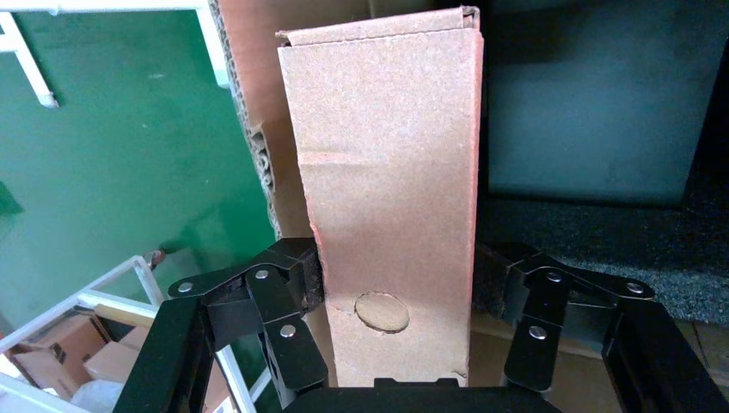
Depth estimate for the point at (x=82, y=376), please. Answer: 4 feet, roughly.
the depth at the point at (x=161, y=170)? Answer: Maybe 4 feet.
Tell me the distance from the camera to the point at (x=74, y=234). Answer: I'd estimate 5 feet.
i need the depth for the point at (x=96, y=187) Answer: 5 feet, roughly.
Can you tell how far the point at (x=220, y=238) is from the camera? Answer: Depth: 4 feet.
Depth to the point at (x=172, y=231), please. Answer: Estimated at 4 feet.
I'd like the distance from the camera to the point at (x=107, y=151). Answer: Roughly 4 feet from the viewpoint.
